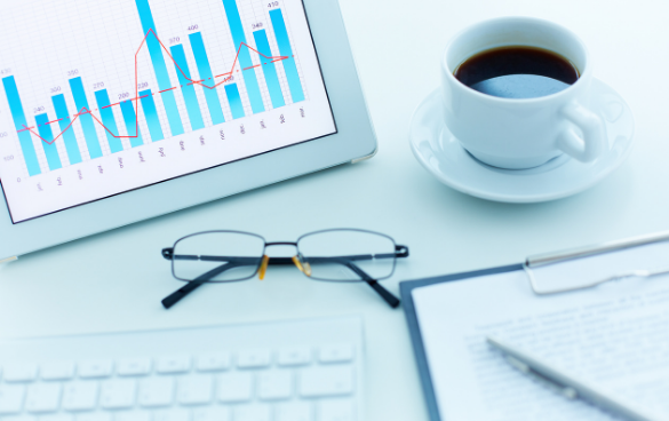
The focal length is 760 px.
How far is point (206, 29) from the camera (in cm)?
46.3
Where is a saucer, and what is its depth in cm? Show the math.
Pixel: (519, 180)
Edges: (419, 159), (629, 150)
Size in the image = sqrt((629 - 419)^2 + (159 - 150)^2) = 210 px
Actual size ≈ 12.5 cm
Depth = focal length * actual size / size in the image = 760 * 12.5 / 210 = 45.2 cm
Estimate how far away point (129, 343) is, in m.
0.410
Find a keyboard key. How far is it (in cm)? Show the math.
Pixel: (326, 381)
Edges: (300, 383), (352, 379)
Size in the image = sqrt((352 - 300)^2 + (383 - 379)^2) = 52 px
Actual size ≈ 2.6 cm
Depth = focal length * actual size / size in the image = 760 * 2.6 / 52 = 38.0 cm
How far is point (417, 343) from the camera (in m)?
0.396
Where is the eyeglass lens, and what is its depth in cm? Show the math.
Pixel: (348, 255)
Edges: (299, 251), (395, 259)
Size in the image = sqrt((395 - 299)^2 + (259 - 251)^2) = 96 px
Actual size ≈ 5.6 cm
Depth = focal length * actual size / size in the image = 760 * 5.6 / 96 = 44.3 cm
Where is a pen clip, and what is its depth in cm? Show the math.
Pixel: (542, 378)
Edges: (504, 357), (576, 397)
Size in the image = sqrt((576 - 504)^2 + (397 - 357)^2) = 82 px
Actual size ≈ 3.9 cm
Depth = focal length * actual size / size in the image = 760 * 3.9 / 82 = 36.1 cm
